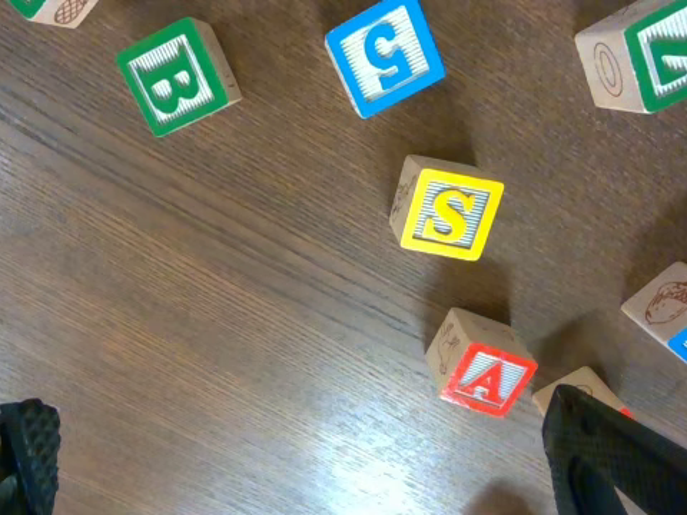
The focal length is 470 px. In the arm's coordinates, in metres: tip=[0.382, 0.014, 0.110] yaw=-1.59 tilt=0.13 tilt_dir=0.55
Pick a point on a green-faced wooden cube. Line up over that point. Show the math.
Green-faced wooden cube: pixel (663, 49)
Going straight down, the gripper lands at: (304, 244)
Error right in the picture ≈ 0.110 m
Error up in the picture ≈ 0.077 m
Picture right, in the arm's axes = (cos(yaw), sin(yaw)) = (cos(-1.59), sin(-1.59)) = (-0.019, -1.000)
Picture up, in the arm's axes = (-sin(yaw), cos(yaw)) = (1.000, -0.019)
Move = error right * picture right + error up * picture up = 0.110 * (-0.019, -1.000) + 0.077 * (1.000, -0.019) = (0.075, -0.111) m
New position = tip + move = (0.382, 0.014) + (0.075, -0.111) = (0.457, -0.097) m
Distance to move = sqrt(0.075^2 + (-0.111)^2) = 0.134 m
Lined up before moving (within 0.02 m)? 0.134 >= 0.02, so no
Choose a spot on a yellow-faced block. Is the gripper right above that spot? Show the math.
Yellow-faced block: pixel (447, 200)
Going straight down, the gripper lands at: (304, 244)
Error right in the picture ≈ 0.050 m
Error up in the picture ≈ 0.028 m
Picture right, in the arm's axes = (cos(yaw), sin(yaw)) = (cos(-1.59), sin(-1.59)) = (-0.019, -1.000)
Picture up, in the arm's axes = (-sin(yaw), cos(yaw)) = (1.000, -0.019)
Move = error right * picture right + error up * picture up = 0.050 * (-0.019, -1.000) + 0.028 * (1.000, -0.019) = (0.027, -0.051) m
New position = tip + move = (0.382, 0.014) + (0.027, -0.051) = (0.409, -0.037) m
Distance to move = sqrt(0.027^2 + (-0.051)^2) = 0.058 m
Lined up (within 0.02 m)? 0.058 >= 0.02, so no
